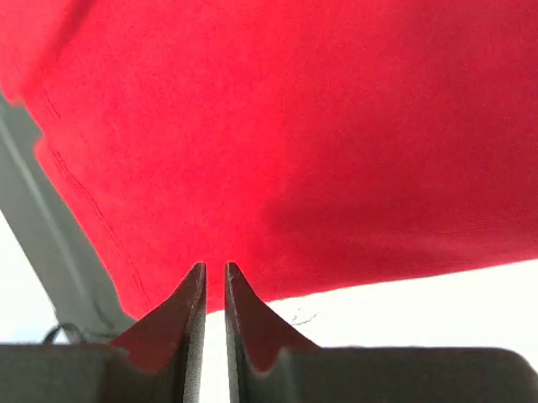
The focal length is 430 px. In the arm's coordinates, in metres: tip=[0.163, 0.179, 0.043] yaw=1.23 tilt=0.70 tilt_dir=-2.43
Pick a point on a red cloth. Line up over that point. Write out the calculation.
Red cloth: at (323, 119)
Where the gripper would land: (264, 230)
Offset right in the image ≈ 0.018 m
Offset up in the image ≈ 0.049 m
Image right, in the arm's axes = (cos(yaw), sin(yaw)) = (cos(1.23), sin(1.23)) = (0.334, 0.942)
Image up, in the arm's axes = (-sin(yaw), cos(yaw)) = (-0.942, 0.334)
Move = offset right · image right + offset up · image up = 0.018 · (0.334, 0.942) + 0.049 · (-0.942, 0.334) = (-0.040, 0.033) m
Target = tip + move = (0.163, 0.179) + (-0.040, 0.033) = (0.123, 0.212) m
Distance to move = √((-0.040)² + 0.033²) = 0.052 m
Lined up already (within 0.02 m)? 0.052 ≥ 0.02, so no
